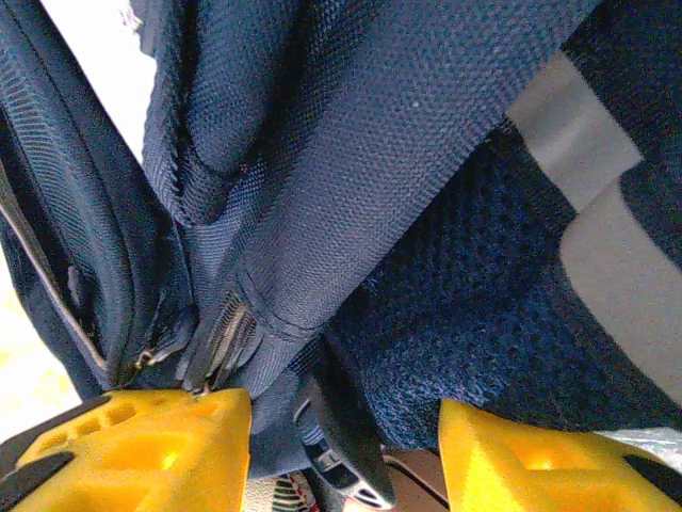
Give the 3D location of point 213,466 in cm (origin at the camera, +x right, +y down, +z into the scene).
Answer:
(-2.2, 3.5, 6.8)

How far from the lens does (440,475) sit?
0.431 ft

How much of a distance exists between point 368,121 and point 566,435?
6.2 centimetres

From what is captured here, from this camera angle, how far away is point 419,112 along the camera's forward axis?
2.40 inches

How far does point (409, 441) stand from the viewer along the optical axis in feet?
0.318

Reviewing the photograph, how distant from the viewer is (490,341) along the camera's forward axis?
0.241 ft

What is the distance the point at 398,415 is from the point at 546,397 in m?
0.035

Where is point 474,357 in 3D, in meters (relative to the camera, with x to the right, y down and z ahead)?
(0.023, 0.019, 0.075)

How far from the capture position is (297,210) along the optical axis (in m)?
0.080

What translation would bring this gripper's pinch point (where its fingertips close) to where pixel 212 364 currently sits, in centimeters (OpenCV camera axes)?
(-4.3, 0.1, 4.0)

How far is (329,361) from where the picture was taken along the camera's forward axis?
11.4cm

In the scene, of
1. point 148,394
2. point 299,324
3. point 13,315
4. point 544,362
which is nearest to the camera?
point 544,362

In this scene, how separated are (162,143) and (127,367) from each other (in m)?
0.119

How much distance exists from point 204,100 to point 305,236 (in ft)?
0.102

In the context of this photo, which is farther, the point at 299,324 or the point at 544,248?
the point at 299,324

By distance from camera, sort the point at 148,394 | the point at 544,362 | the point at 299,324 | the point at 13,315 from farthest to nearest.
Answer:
the point at 13,315 > the point at 148,394 > the point at 299,324 > the point at 544,362

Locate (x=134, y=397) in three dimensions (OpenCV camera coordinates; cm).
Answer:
(-8.6, 5.9, 16.8)

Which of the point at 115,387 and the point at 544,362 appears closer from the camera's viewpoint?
the point at 544,362

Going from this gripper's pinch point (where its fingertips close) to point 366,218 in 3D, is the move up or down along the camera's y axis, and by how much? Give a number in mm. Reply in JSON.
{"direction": "up", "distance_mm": 41}

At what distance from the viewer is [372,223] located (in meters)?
0.074

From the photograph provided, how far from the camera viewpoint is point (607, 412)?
0.066 metres

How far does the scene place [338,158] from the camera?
7.0 centimetres

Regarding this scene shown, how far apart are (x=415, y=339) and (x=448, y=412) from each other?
1.6cm

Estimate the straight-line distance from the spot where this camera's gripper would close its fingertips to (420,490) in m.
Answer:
0.059

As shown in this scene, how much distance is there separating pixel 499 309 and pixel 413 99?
0.130 feet

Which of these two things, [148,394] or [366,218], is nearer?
[366,218]

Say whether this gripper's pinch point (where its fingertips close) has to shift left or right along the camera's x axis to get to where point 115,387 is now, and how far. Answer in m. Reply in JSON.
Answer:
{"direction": "left", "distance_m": 0.098}
